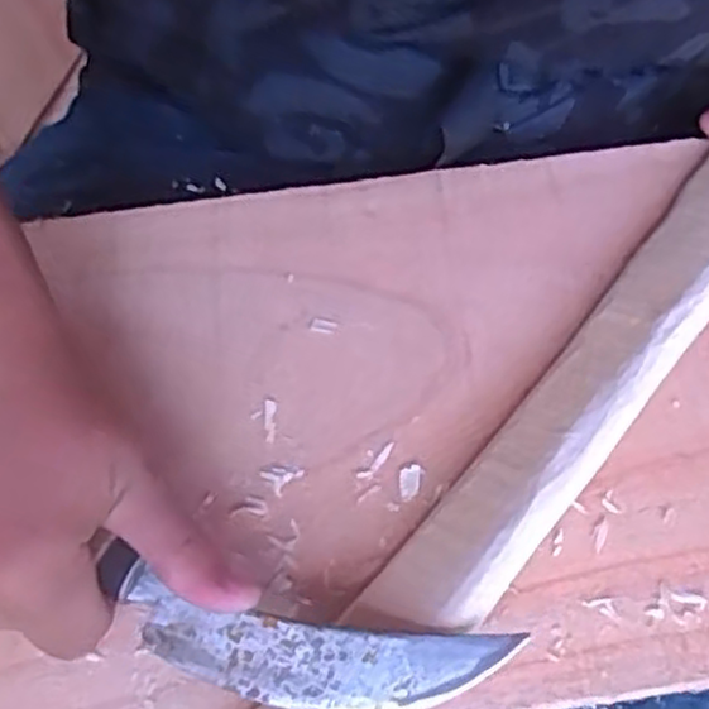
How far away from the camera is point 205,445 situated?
0.340 meters

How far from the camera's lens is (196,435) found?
0.343 meters

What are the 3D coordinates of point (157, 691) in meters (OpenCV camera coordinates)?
(-0.061, 0.105, 0.305)

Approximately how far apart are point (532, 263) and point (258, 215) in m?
0.111

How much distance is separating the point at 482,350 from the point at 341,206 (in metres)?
0.086

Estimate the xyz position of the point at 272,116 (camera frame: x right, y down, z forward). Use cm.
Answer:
(-3.4, -9.9, 39.7)

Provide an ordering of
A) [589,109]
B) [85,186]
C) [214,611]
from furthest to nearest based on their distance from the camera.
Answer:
[85,186] > [589,109] > [214,611]

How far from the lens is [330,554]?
318 millimetres

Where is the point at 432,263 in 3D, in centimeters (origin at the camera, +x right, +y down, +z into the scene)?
(3.0, -3.5, 36.2)

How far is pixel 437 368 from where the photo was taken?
343mm

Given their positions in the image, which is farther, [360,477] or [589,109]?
[589,109]

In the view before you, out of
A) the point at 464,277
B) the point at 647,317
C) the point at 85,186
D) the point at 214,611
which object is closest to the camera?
the point at 214,611

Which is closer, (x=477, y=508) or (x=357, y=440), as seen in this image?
(x=477, y=508)

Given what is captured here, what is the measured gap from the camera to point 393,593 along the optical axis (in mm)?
292

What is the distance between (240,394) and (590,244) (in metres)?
0.145

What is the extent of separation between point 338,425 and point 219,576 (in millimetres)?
77

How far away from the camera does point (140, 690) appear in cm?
30.6

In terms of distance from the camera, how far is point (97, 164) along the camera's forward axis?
1.475 feet

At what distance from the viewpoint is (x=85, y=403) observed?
0.945 ft

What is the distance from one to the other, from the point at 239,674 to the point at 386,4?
22.4 centimetres

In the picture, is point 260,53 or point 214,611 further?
point 260,53

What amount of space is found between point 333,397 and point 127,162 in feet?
0.583

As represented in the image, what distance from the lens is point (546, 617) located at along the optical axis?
0.301 metres
